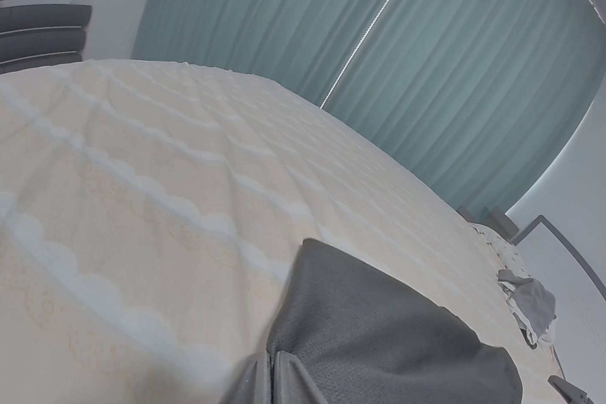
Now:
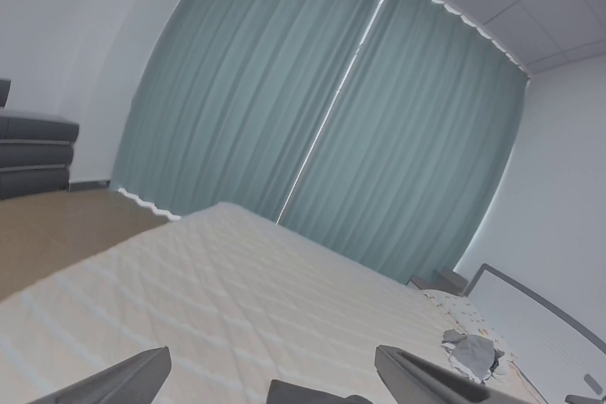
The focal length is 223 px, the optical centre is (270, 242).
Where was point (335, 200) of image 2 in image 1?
[390, 96]
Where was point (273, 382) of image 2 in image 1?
[308, 242]
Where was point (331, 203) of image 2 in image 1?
[385, 99]
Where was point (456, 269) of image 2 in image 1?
[509, 214]
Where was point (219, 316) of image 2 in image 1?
[221, 134]
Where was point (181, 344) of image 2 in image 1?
[130, 146]
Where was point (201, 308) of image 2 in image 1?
[192, 120]
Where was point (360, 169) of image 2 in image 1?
[426, 65]
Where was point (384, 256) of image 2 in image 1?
[436, 176]
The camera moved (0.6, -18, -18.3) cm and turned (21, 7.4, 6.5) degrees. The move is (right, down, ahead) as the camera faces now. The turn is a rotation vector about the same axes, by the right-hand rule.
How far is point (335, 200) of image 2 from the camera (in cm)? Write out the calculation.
Same point in image 1: (390, 96)
Lens distortion: too large to triangulate
Estimated depth ≈ 172.4 cm
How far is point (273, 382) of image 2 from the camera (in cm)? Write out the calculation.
Same point in image 1: (308, 242)
Lens distortion: too large to triangulate
Estimated depth ≈ 34.8 cm
